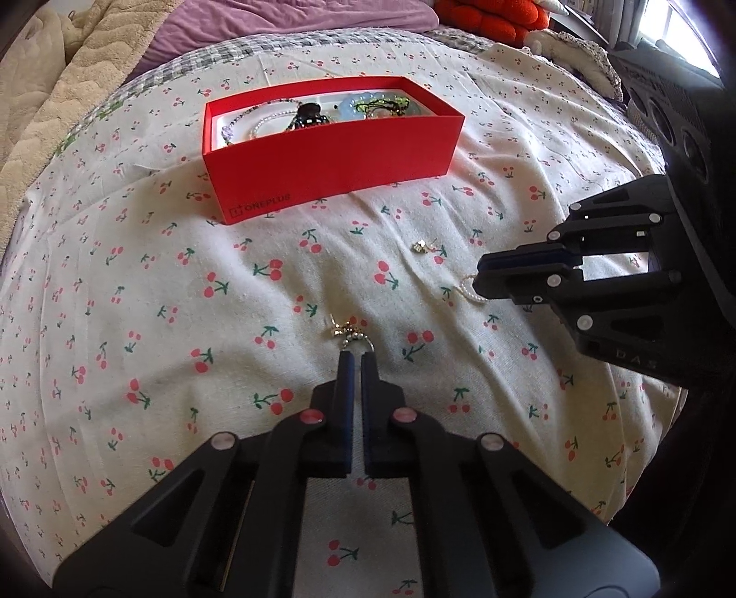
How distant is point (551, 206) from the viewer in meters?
0.174

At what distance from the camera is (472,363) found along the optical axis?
0.134m

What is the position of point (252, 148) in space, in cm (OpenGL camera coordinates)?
(-5.7, 7.7, -13.4)

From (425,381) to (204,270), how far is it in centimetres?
13.2

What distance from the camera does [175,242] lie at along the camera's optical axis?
0.151m

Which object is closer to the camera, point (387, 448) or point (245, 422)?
point (387, 448)

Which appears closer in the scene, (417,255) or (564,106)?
(417,255)

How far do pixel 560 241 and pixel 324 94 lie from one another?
20.8 centimetres

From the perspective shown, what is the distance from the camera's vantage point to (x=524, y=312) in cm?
15.2

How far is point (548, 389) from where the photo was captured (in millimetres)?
124

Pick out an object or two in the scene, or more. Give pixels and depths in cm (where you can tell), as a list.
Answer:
- red box [330,151]: 15.7 cm
- small gold charm [342,328]: 14.3 cm
- gold earring [420,246]: 17.2 cm
- small pearl ring [469,288]

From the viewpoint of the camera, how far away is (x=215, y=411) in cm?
11.1

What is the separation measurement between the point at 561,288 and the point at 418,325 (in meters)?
0.075

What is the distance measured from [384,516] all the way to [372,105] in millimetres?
264

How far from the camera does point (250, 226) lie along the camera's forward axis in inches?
6.75

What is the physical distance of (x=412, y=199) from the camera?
18.6cm

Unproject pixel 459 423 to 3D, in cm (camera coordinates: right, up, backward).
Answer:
(4.9, -6.3, -11.7)

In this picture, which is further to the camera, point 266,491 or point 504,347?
point 504,347
